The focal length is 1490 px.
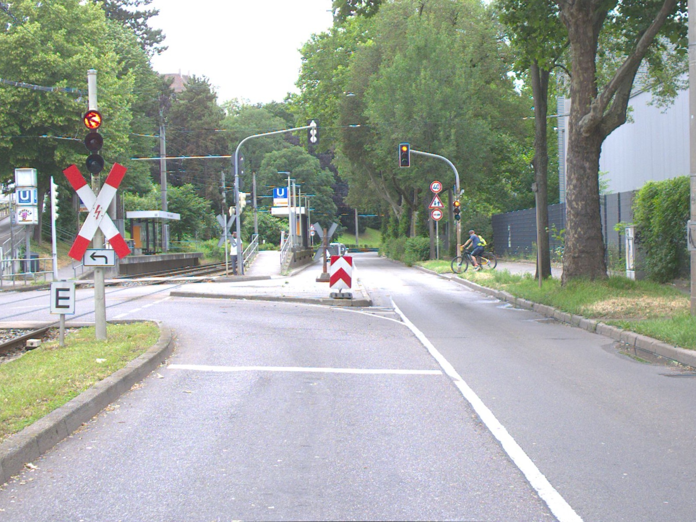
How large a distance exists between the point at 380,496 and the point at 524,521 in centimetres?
111

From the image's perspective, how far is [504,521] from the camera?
8.01m

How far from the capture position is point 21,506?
8.14 metres

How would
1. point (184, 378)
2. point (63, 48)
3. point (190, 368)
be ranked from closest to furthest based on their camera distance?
1. point (184, 378)
2. point (190, 368)
3. point (63, 48)

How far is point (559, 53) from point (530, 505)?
28093 mm

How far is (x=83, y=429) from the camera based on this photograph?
10.8m

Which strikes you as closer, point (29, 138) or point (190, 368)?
point (190, 368)

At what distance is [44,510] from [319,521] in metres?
1.48

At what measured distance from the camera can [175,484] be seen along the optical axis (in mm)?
8900

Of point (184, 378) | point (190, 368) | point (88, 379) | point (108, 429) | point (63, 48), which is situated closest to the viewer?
point (108, 429)

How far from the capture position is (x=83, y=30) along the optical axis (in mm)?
72804

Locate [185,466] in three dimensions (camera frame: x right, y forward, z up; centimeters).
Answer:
(-104, 957, -131)

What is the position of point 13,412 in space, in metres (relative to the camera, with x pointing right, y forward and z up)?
(-2.51, 11.21, -1.13)

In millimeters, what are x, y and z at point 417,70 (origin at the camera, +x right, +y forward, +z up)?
(3705, 79338, 10073)

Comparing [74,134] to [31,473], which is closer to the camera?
[31,473]

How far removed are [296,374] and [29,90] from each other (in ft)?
183

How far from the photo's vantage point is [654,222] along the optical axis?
41.0 meters

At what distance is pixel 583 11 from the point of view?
1198 inches

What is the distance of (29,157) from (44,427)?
203 feet

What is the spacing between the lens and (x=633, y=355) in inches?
798

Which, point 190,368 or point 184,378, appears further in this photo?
point 190,368

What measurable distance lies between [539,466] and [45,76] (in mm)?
61967

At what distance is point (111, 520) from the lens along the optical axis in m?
7.80
